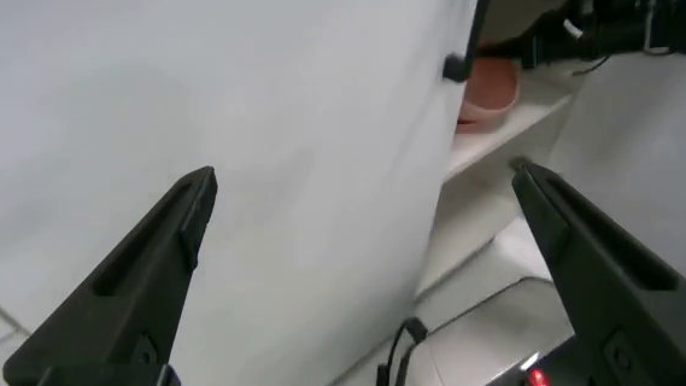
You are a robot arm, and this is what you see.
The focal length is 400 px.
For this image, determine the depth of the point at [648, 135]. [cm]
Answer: 61.5 centimeters
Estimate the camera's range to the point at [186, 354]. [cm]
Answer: 27.2 centimeters
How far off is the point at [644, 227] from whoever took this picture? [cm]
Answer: 68.5 centimeters
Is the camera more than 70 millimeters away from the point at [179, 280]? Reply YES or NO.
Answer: YES
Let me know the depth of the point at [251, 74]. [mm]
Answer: 179 millimeters
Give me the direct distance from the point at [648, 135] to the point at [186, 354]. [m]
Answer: 0.710 meters
